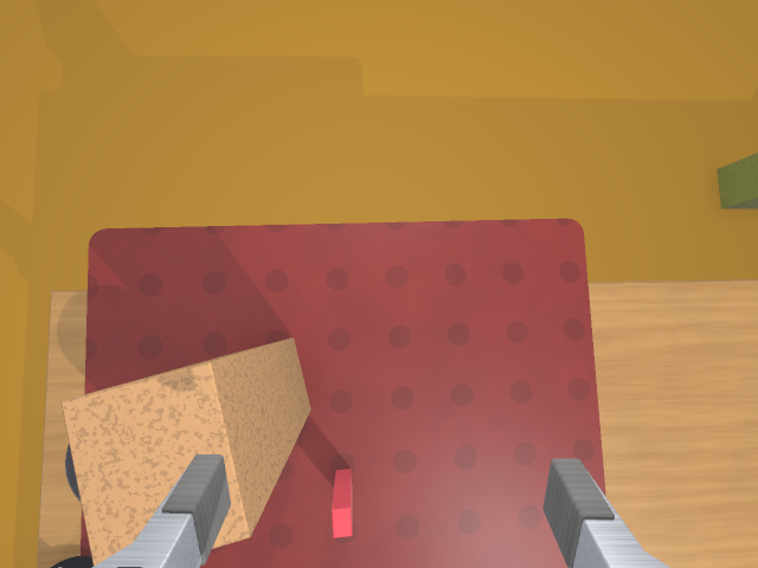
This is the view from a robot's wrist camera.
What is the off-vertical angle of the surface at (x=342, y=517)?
90 degrees

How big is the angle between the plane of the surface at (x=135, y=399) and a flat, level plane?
0 degrees

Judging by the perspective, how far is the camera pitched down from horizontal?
84 degrees

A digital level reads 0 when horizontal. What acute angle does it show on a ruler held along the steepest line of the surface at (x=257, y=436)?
90 degrees

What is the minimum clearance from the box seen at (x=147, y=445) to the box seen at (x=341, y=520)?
6.1 centimetres

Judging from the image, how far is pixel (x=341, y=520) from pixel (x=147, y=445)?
18.8 centimetres

